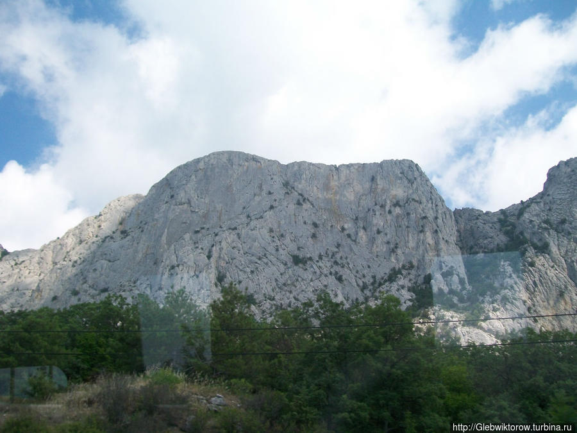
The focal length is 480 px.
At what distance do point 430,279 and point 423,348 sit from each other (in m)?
55.8

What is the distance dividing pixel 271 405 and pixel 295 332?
761 centimetres

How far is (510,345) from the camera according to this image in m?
24.4

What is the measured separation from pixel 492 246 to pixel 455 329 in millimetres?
27258

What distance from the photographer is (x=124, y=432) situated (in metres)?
16.0

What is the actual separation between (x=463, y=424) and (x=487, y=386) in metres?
4.72

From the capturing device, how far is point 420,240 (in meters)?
79.5

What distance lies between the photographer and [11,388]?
67.6 feet

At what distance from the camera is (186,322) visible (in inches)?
1119

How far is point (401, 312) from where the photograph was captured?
2075 cm

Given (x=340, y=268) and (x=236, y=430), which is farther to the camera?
(x=340, y=268)

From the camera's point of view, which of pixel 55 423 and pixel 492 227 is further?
pixel 492 227

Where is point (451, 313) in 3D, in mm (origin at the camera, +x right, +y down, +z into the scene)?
(19559, 11650, 57938)

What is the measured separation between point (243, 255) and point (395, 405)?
55.5m

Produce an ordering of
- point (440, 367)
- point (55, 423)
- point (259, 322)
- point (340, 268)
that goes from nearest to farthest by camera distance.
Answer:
point (55, 423) → point (440, 367) → point (259, 322) → point (340, 268)

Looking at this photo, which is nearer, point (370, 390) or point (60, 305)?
point (370, 390)

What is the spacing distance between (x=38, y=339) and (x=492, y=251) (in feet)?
218

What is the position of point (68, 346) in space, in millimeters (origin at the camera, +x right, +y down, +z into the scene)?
(-12951, 7654, 28312)

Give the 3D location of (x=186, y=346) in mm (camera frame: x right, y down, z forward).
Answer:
(-5389, 6902, 25531)

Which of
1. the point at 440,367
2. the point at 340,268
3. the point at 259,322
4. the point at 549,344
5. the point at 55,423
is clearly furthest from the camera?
the point at 340,268

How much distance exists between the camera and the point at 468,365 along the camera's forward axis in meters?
26.5

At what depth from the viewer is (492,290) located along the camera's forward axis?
61.0 m

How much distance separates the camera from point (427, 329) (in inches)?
909
